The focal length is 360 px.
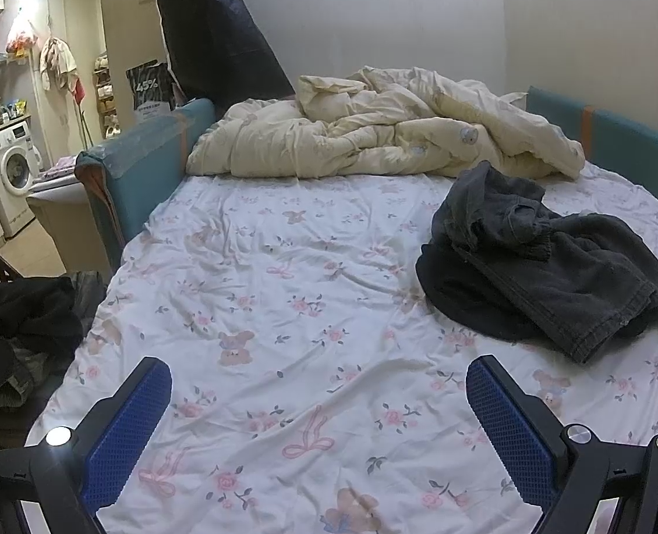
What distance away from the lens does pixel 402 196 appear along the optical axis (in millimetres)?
813

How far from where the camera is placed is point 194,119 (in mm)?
1057

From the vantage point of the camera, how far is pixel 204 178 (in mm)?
949

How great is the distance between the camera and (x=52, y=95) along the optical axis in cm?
202.6

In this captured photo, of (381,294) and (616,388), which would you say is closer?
(616,388)

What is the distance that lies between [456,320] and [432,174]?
57.3cm

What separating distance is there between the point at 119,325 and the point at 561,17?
1926 mm

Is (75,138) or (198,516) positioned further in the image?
(75,138)

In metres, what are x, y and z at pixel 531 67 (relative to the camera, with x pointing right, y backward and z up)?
(1.030, -1.391, 0.991)

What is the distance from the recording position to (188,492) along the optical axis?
0.275 meters

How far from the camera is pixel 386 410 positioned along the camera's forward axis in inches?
14.31

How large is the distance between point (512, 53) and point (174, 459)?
6.869ft

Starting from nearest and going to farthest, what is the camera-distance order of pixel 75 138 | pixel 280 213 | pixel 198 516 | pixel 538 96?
pixel 198 516
pixel 280 213
pixel 538 96
pixel 75 138

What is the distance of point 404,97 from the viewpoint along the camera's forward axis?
99.8 cm

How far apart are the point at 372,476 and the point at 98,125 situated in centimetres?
369.0

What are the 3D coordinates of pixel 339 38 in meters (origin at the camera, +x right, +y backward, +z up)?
(0.057, -1.466, 1.087)

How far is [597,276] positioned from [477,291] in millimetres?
180

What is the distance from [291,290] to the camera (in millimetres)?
553

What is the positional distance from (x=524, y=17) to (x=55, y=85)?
330.9cm

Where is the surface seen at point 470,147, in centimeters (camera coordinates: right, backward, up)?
(36.8, -84.3, 30.7)

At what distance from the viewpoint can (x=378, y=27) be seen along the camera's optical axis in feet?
4.739

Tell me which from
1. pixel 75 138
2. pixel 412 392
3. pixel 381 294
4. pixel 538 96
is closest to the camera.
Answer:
pixel 412 392

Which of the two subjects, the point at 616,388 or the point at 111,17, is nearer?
the point at 616,388
